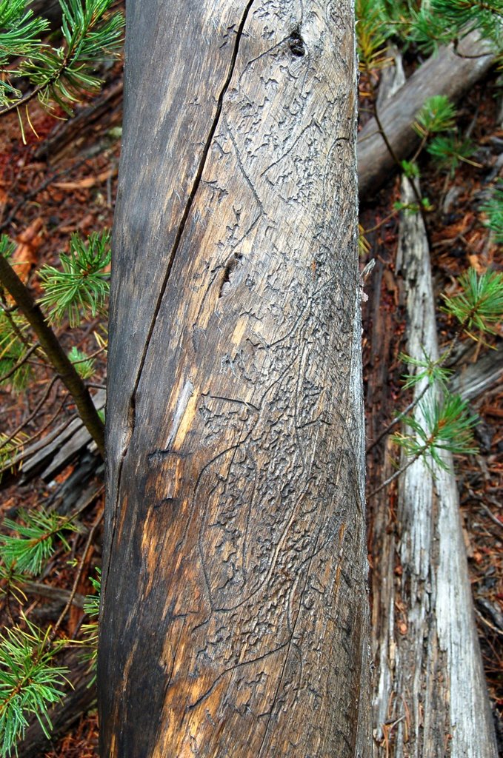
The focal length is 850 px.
1. From where this photo was taken, how far away is the weathered gray log at pixel x=408, y=106? Use m.
2.00
